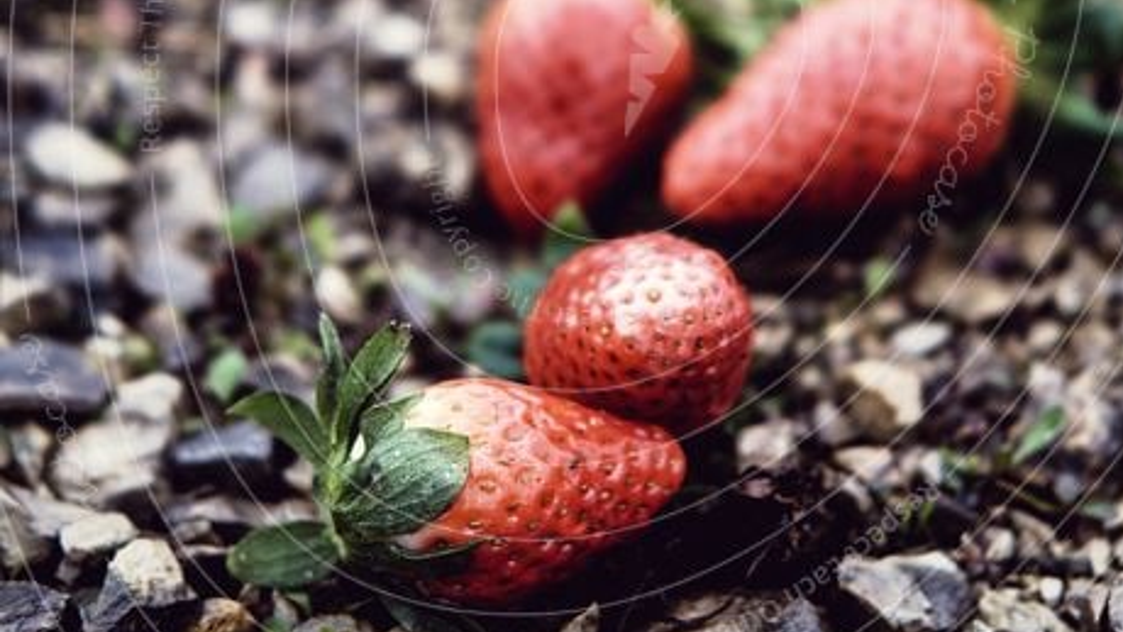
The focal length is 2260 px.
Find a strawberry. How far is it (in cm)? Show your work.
Position in the image: (452, 481)
Edges: (238, 408), (677, 486)
Size in the image = √((677 − 238)² + (486 − 408)²) = 446 px
True size ≈ 5.0 cm
Depth = focal length × true size / size in the image = 2260 × 5.0 / 446 = 25.3 cm
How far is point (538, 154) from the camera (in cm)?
29.7
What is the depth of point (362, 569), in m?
0.260
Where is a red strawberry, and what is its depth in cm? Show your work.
Position in the image: (850, 108)
Edges: (665, 193), (1007, 35)
Size in the image = √((1007 − 665)² + (193 − 35)²) = 377 px
True size ≈ 4.8 cm
Depth = focal length × true size / size in the image = 2260 × 4.8 / 377 = 28.8 cm
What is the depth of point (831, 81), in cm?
29.0
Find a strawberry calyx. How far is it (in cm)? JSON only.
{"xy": [1036, 1], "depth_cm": 30.4}
